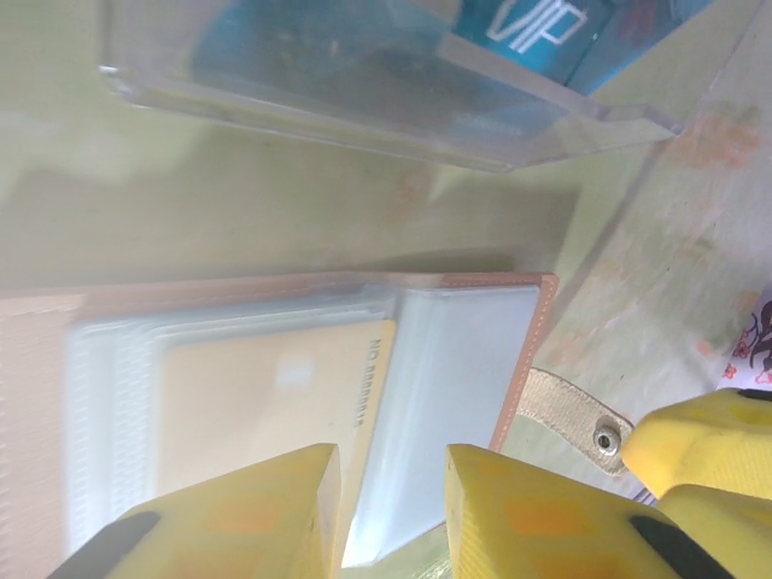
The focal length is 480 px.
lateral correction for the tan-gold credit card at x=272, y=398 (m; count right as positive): -0.025
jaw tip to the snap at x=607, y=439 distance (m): 0.107
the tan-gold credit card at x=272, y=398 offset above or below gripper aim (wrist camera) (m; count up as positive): 0.004
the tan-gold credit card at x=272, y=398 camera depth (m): 0.100
